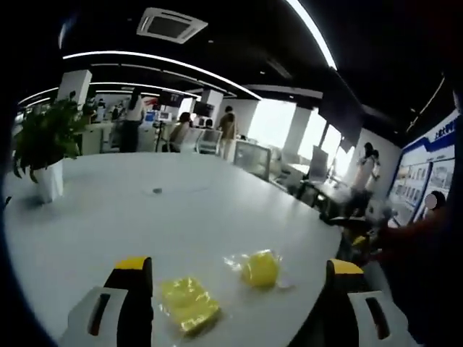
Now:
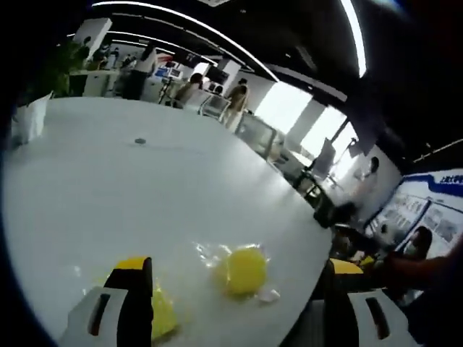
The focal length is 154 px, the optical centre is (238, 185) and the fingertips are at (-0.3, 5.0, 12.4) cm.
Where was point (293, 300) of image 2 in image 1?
[310, 285]
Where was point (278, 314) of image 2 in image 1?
[298, 296]
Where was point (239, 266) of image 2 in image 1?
[257, 264]
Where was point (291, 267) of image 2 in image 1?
[302, 261]
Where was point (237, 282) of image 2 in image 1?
[258, 276]
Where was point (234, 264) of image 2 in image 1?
[252, 266]
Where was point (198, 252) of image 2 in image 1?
[226, 264]
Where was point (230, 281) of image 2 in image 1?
[252, 278]
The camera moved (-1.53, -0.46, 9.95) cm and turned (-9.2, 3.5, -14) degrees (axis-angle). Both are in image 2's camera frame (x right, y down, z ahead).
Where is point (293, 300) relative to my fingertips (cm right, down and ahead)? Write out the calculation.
In image 1: (310, 285)
Lens distortion: noticeable, but triangulation still works here
Corrected for the turn = (310, 285) rotated by (9.2, -3.5, 14) degrees = (273, 263)
Disparity in y = 263 - 300 = -37 px
Pixels from centre = 263 - 185 = 78 px
Depth = (focal length × move down - pixels from centre × move ahead) / disparity = (154 × (-0.46) - 78 × 9.95) / (-37) = (-70.84 - 776.1) / (-37) = -846.94 / (-37) = 22.9 cm
Right of the camera ≈ 10.9 cm
Down from the camera ≈ 23.1 cm
From the fingertips = (right, down, depth) - fingertips = (10.9, 23.1, 22.9) - (-0.3, 5.0, 12.4) = (11.2, 18.1, 10.5) cm
Would closing now pinch that exact spot? no
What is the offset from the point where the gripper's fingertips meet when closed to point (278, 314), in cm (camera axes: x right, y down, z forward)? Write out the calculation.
In image 1: (298, 296)
Lens distortion: too large to triangulate
Depth by eye ≈ 19.8 cm
Right of the camera ≈ 7.3 cm
Down from the camera ≈ 23.5 cm
From the fingertips = (right, down, depth) - fingertips = (7.3, 23.5, 19.8) - (-0.3, 5.0, 12.4) = (7.6, 18.5, 7.4) cm
Would closing now pinch that exact spot? no
